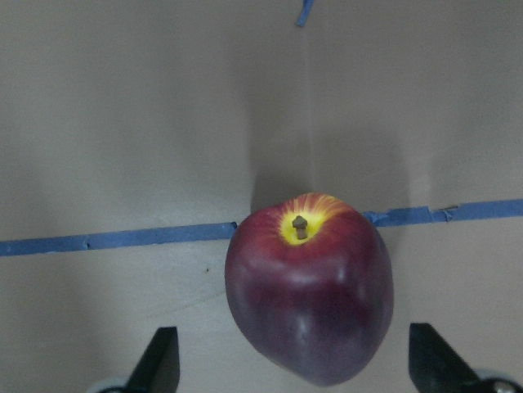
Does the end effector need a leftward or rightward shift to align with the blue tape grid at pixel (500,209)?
right
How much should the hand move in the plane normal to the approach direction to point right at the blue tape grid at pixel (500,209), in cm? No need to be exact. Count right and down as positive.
[11, -5]
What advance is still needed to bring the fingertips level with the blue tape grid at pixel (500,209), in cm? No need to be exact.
4
